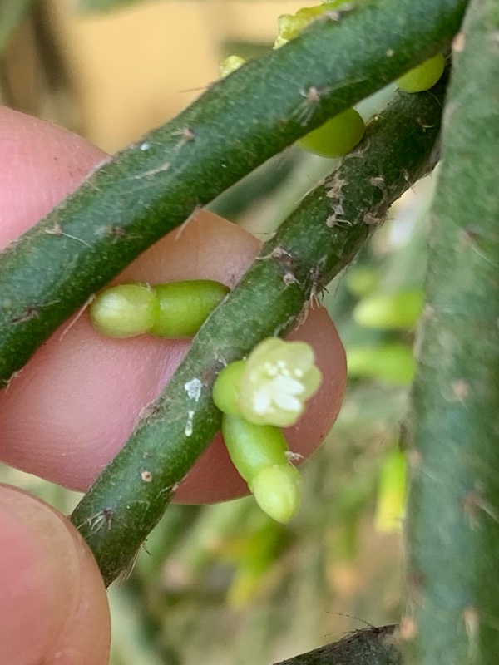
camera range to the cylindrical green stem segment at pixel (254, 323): 77 millimetres
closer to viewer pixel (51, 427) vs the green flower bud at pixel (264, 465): The green flower bud at pixel (264, 465)
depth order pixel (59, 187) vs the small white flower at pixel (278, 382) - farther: Pixel (59, 187)
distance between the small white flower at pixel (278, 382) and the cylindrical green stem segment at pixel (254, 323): 6 millimetres
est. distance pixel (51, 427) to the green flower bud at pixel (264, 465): 34 millimetres
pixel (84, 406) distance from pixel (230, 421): 33 millimetres
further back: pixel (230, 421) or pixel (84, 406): Pixel (84, 406)
